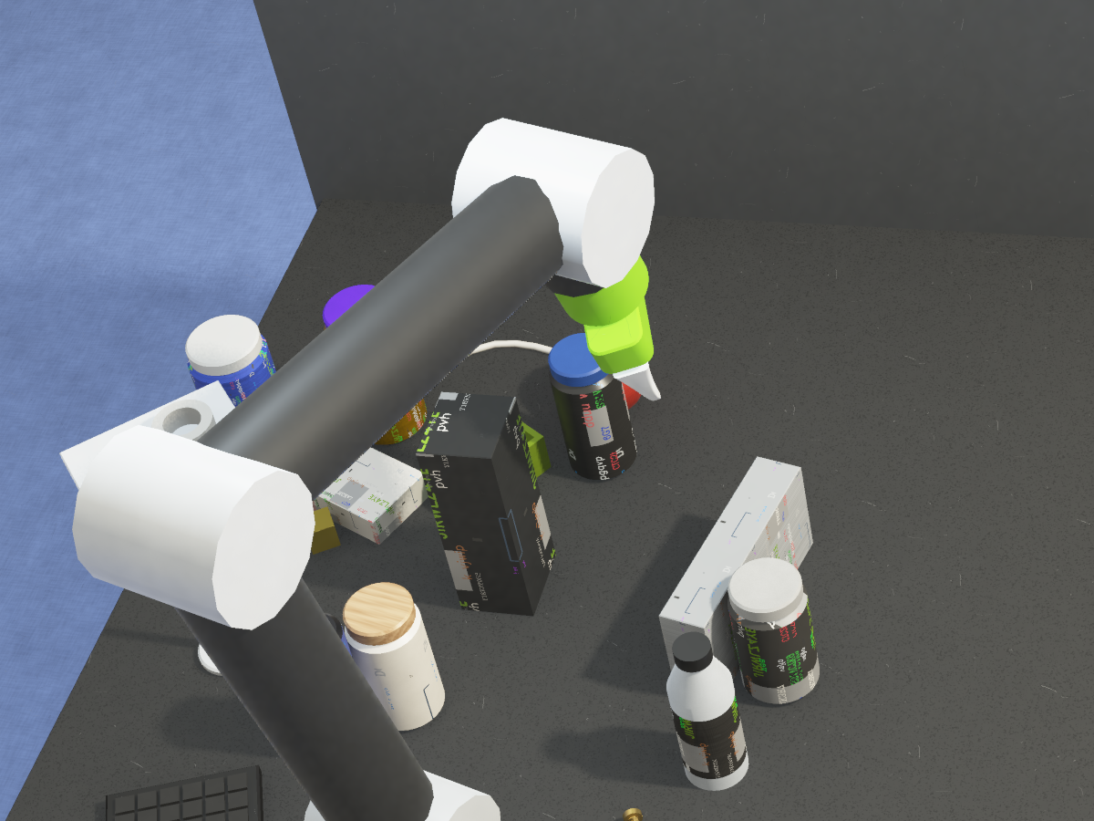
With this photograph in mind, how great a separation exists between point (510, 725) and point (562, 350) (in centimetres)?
33.8

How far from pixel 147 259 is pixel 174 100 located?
36.1cm

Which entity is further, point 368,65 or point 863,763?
point 368,65

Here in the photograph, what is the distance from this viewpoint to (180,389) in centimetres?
358.2

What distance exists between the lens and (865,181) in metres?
2.588

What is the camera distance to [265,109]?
157.30 inches

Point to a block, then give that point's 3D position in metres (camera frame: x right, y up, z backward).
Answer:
[324, 532], at (-0.198, -0.108, -2.427)

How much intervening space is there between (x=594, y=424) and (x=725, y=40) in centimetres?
39.4

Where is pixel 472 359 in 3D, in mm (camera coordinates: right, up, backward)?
(-70, 48, -2590)

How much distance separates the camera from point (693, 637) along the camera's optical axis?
2.097 meters

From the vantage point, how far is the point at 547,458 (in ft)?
8.067

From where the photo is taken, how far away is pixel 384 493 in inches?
96.02

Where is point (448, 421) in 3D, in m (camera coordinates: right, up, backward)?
(-0.081, -0.009, -2.248)

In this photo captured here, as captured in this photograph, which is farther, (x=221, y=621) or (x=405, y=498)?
(x=405, y=498)

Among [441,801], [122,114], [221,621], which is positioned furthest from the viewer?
[122,114]

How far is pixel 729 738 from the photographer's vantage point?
2.136 metres

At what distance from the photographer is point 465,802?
6.645 feet

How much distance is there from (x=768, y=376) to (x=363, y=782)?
0.720 metres
